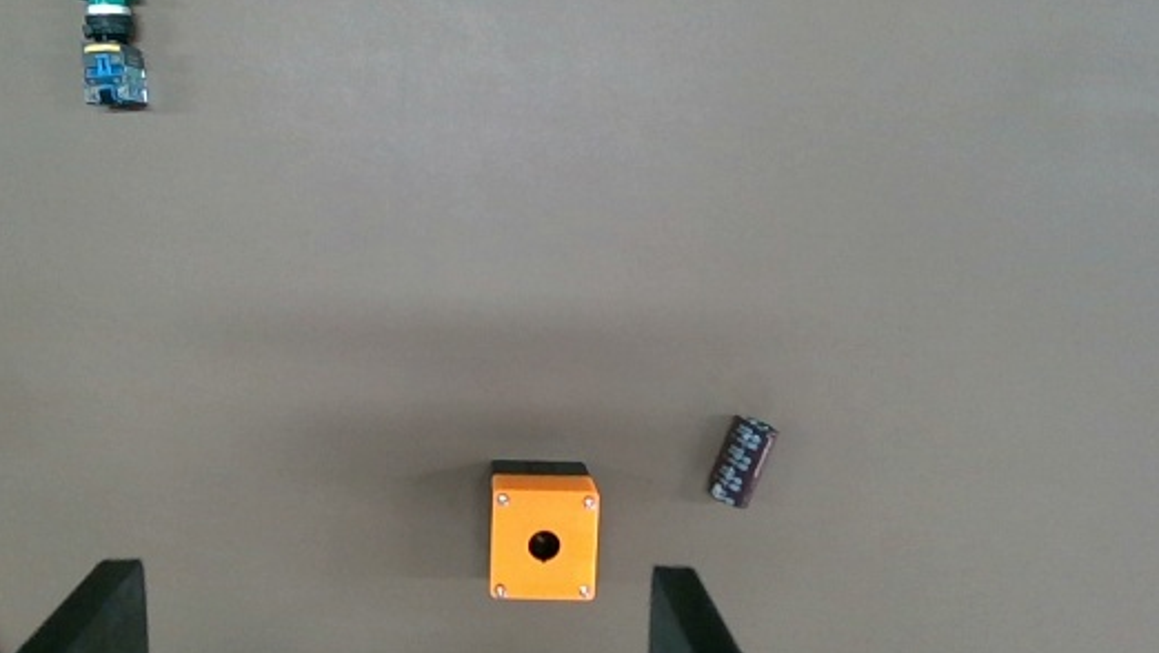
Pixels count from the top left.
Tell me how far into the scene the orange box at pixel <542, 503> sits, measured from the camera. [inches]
Roughly 23.1 inches
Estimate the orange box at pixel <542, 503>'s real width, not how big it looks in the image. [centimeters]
Roughly 7.3 centimeters
